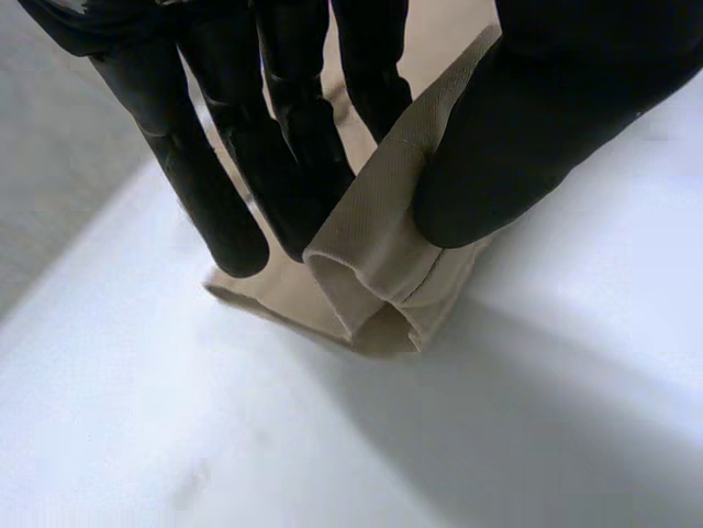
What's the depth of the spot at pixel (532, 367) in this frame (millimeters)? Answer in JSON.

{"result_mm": 172}

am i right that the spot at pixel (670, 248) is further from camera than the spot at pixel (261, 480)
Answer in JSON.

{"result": false}

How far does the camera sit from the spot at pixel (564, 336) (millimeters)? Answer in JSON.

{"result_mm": 173}

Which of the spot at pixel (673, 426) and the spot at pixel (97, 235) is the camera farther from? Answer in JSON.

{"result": "spot at pixel (97, 235)"}

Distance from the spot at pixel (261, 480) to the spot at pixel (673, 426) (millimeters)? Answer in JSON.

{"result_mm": 170}

